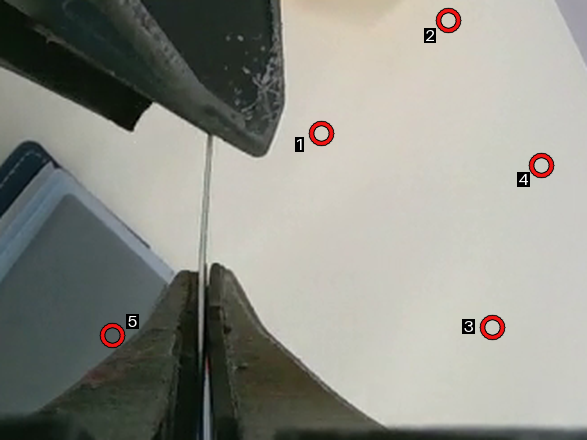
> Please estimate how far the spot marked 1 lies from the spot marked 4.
238 millimetres
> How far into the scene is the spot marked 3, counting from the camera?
414 millimetres
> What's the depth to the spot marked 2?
469 millimetres
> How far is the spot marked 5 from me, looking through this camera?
226 millimetres
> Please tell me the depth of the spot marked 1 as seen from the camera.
342 millimetres
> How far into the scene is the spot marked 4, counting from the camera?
516 millimetres
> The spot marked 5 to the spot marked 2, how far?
337 millimetres
